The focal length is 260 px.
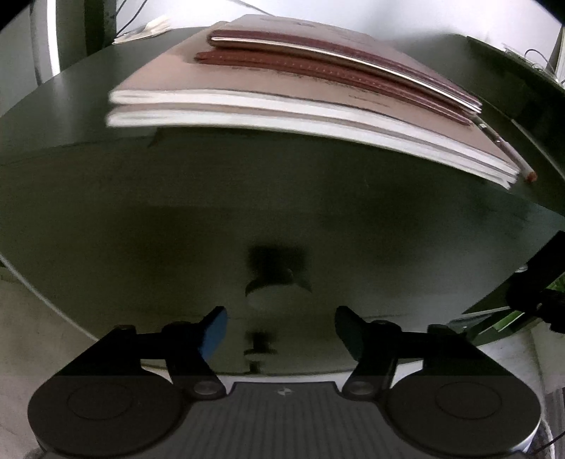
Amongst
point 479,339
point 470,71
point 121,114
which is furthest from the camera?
point 479,339

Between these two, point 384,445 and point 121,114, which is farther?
point 121,114

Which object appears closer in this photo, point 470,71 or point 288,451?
point 288,451

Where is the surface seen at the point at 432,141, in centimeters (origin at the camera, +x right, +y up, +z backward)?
(5.5, 4.1, -8.2)

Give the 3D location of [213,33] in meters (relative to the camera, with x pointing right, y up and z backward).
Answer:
(-0.030, 0.089, -0.078)

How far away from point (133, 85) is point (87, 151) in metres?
0.043

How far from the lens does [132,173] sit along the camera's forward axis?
95mm

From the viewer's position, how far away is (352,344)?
0.118 m

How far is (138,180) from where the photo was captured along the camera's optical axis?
0.098 m

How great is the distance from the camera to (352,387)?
0.199 ft

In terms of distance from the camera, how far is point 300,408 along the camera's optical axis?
2.07 inches

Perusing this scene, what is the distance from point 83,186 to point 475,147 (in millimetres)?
182

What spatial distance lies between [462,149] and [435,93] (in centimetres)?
4.0

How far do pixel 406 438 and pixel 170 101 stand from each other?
104 millimetres

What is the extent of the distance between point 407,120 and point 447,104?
0.056 m

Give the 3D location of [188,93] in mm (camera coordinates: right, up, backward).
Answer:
(-29, 46, -63)

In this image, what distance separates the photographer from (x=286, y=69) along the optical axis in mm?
87

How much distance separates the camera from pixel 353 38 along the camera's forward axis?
0.127m

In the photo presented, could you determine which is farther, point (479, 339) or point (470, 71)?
point (479, 339)

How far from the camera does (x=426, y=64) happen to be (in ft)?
1.352

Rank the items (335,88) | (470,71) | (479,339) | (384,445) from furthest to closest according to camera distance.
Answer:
(479,339), (470,71), (335,88), (384,445)

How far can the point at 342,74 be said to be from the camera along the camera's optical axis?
0.303 ft

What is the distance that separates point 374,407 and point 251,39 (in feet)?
0.426
